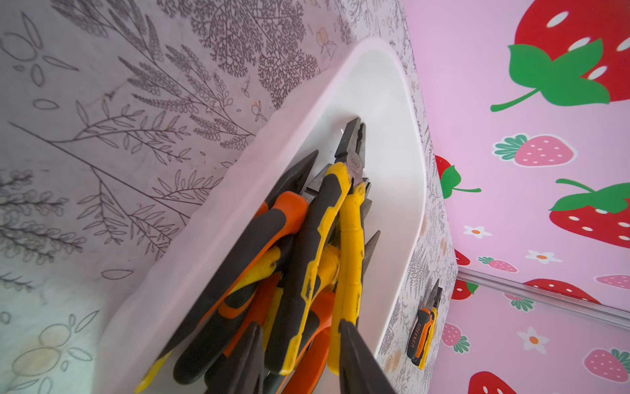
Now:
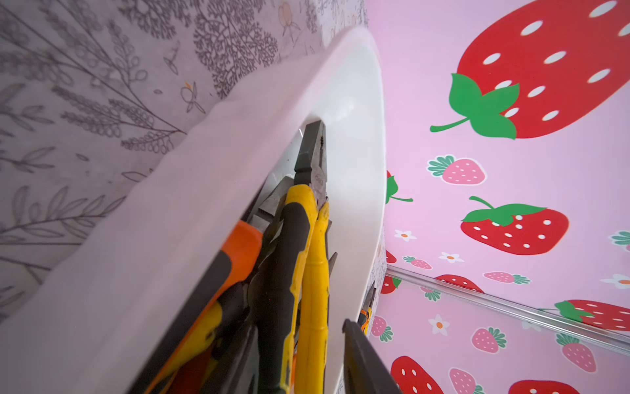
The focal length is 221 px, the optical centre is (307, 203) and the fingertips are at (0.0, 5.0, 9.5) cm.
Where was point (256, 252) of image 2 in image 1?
[304, 214]
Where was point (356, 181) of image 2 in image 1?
[395, 169]
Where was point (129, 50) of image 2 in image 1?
[223, 88]
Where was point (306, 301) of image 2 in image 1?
[343, 262]
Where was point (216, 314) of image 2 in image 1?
[276, 251]
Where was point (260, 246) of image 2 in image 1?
[306, 211]
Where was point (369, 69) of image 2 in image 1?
[388, 65]
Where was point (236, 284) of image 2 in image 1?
[289, 235]
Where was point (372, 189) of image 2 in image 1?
[411, 174]
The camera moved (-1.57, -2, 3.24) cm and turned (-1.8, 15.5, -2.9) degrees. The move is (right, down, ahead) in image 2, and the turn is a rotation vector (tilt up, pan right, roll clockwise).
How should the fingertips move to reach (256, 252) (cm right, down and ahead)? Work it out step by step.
In image 1: (304, 214)
Lens distortion: small
Corrected for the turn = (304, 214) rotated by (1.8, -15.5, 2.9) degrees = (242, 206)
Disparity in y = 206 − 252 = -46 px
Pixels from centre = 206 − 203 = 3 px
Depth = (focal length × move down − pixels from centre × move ahead) / disparity = (221 × (-2) − 3 × 3.24) / (-46) = (-442 − 9.72) / (-46) = -451.72 / (-46) = 9.8 cm
Right of the camera ≈ -2.3 cm
Down from the camera ≈ 2.0 cm
From the fingertips = (right, down, depth) − fingertips = (-2.3, 2.0, 9.8) − (0.0, 5.0, 9.5) = (-2.3, -3.0, 0.3) cm
Would closing now pinch that exact spot? no
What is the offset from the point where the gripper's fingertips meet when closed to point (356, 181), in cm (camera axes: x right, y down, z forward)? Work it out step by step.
In image 1: (395, 169)
Lens distortion: small
Corrected for the turn = (395, 169) rotated by (1.8, -15.5, 2.9) degrees = (333, 167)
Disparity in x = 333 − 356 = -23 px
Pixels from centre = 333 − 307 = 26 px
Depth = (focal length × move right − pixels from centre × move ahead) / disparity = (221 × (-1.57) − 26 × 3.24) / (-23) = (-346.97 − 84.24) / (-23) = -431.21 / (-23) = 18.7 cm
Right of the camera = (x − centre x) × depth / focal length = (356 − 307) × 18.7 / 221 = 4.1 cm
Down from the camera = (y − centre y) × depth / focal length = (181 − 203) × 18.7 / 221 = -1.9 cm
From the fingertips = (right, down, depth) − fingertips = (4.1, -1.9, 18.7) − (0.0, 5.0, 9.5) = (4.1, -6.9, 9.2) cm
Would closing now pinch that exact spot? no
